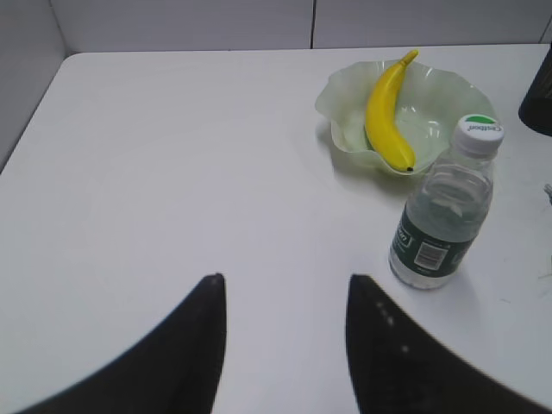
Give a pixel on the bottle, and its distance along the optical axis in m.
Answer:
[444, 224], 0.332 m

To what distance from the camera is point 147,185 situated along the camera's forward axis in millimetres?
491

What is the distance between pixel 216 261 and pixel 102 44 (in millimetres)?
465

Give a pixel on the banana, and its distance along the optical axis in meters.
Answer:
(388, 113), 0.527 meters

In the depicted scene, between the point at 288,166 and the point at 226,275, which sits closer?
the point at 226,275

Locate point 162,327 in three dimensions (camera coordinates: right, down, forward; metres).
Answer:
(-0.023, 0.028, 0.088)

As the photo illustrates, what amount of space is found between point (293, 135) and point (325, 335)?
0.27m

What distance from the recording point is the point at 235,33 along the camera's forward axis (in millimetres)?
686

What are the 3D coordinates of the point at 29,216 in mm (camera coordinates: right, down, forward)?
(-264, 28, 458)

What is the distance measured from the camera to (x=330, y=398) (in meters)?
0.33

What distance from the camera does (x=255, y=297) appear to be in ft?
1.29

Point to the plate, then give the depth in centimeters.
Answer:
(345,96), 56.0 centimeters

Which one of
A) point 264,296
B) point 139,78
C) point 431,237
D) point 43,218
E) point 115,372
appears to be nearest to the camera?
point 115,372

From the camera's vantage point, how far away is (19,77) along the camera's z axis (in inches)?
21.88

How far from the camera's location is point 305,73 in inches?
25.97

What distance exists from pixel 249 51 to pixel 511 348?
556mm

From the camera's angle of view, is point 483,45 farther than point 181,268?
Yes

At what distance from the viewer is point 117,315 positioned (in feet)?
1.25

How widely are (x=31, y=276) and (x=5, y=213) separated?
0.10m

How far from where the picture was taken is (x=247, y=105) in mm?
600
